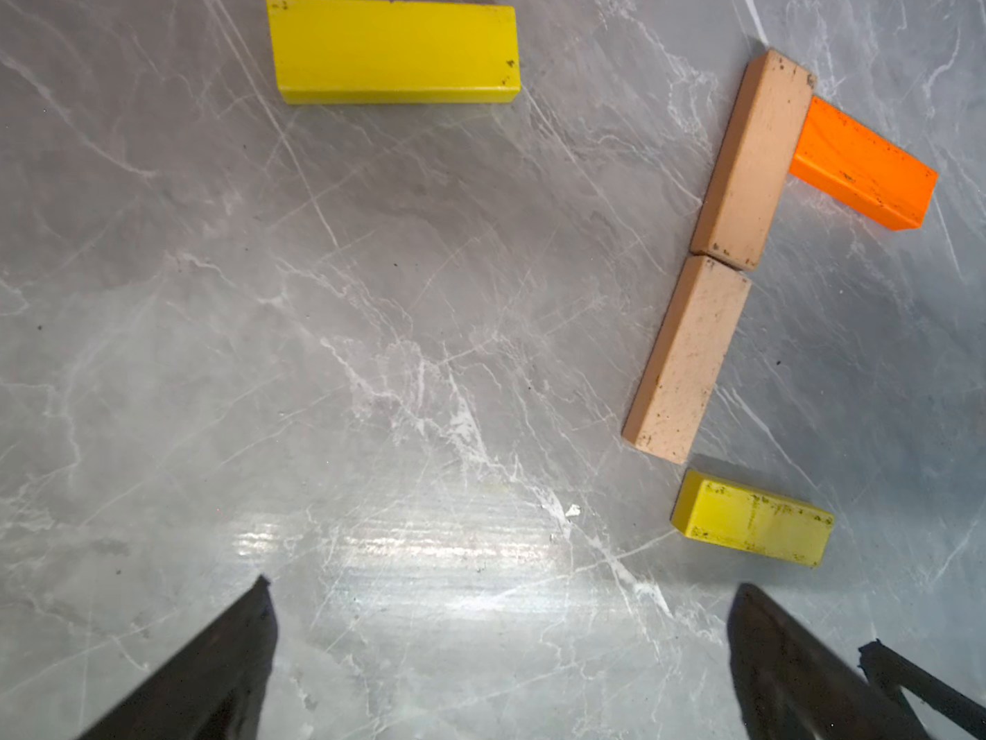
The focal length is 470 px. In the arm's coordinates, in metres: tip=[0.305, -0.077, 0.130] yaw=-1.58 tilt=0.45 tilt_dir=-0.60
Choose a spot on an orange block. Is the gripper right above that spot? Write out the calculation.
Orange block: pixel (846, 159)
Where the gripper would land: (437, 443)
Offset right in the picture ≈ 0.196 m
Offset up in the picture ≈ 0.122 m
Picture right, in the arm's axes = (cos(yaw), sin(yaw)) = (cos(-1.58), sin(-1.58)) = (-0.009, -1.000)
Picture up, in the arm's axes = (-sin(yaw), cos(yaw)) = (1.000, -0.009)
Move = offset right × picture right + offset up × picture up = 0.196 × (-0.009, -1.000) + 0.122 × (1.000, -0.009) = (0.120, -0.197) m
New position = tip + move = (0.305, -0.077) + (0.120, -0.197) = (0.425, -0.274) m
Length of the move = √(0.120² + (-0.197)²) = 0.231 m
Lined up (within 0.02 m)? 0.231 ≥ 0.02, so no
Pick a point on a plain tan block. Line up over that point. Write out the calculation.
Plain tan block: pixel (708, 301)
Where the gripper would land: (437, 443)
Offset right in the picture ≈ 0.123 m
Offset up in the picture ≈ 0.058 m
Picture right, in the arm's axes = (cos(yaw), sin(yaw)) = (cos(-1.58), sin(-1.58)) = (-0.009, -1.000)
Picture up, in the arm's axes = (-sin(yaw), cos(yaw)) = (1.000, -0.009)
Move = offset right × picture right + offset up × picture up = 0.123 × (-0.009, -1.000) + 0.058 × (1.000, -0.009) = (0.057, -0.124) m
New position = tip + move = (0.305, -0.077) + (0.057, -0.124) = (0.362, -0.201) m
Length of the move = √(0.057² + (-0.124)²) = 0.136 m
Lined up before the move (within 0.02 m)? 0.136 ≥ 0.02, so no
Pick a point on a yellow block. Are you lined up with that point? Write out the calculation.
Yellow block: pixel (351, 50)
Where the gripper would land: (437, 443)
Offset right in the picture ≈ -0.031 m
Offset up in the picture ≈ 0.143 m
Picture right, in the arm's axes = (cos(yaw), sin(yaw)) = (cos(-1.58), sin(-1.58)) = (-0.009, -1.000)
Picture up, in the arm's axes = (-sin(yaw), cos(yaw)) = (1.000, -0.009)
Move = offset right × picture right + offset up × picture up = -0.031 × (-0.009, -1.000) + 0.143 × (1.000, -0.009) = (0.143, 0.030) m
New position = tip + move = (0.305, -0.077) + (0.143, 0.030) = (0.448, -0.047) m
Length of the move = √(0.143² + 0.030²) = 0.146 m
Lined up (within 0.02 m)? 0.146 ≥ 0.02, so no
